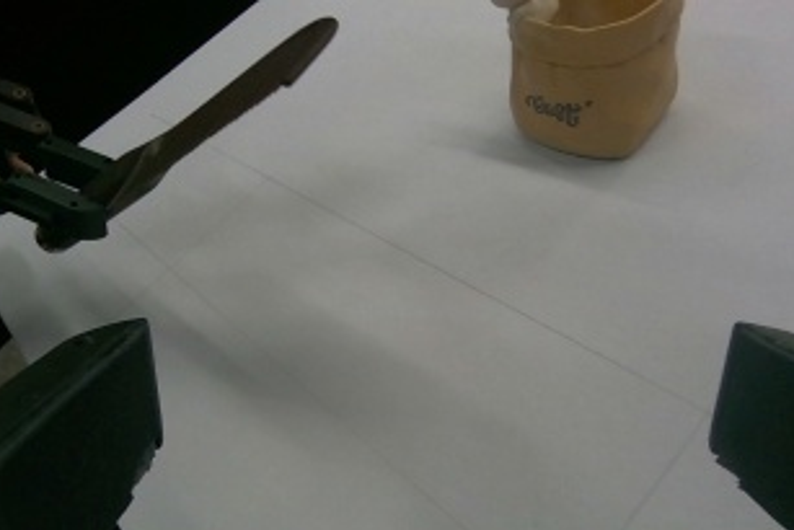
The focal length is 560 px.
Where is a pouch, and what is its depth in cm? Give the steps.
Position in the image: (590, 76)
Edges: (510, 80), (676, 80)
Span in pixels = 676 - 510 = 166 px
Actual span ≈ 8.0 cm
Distance from the camera = focal length * actual span / span in pixels = 560 * 8.0 / 166 = 27.0 cm
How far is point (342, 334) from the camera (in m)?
0.292
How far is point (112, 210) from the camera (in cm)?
24.9
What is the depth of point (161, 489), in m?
0.275
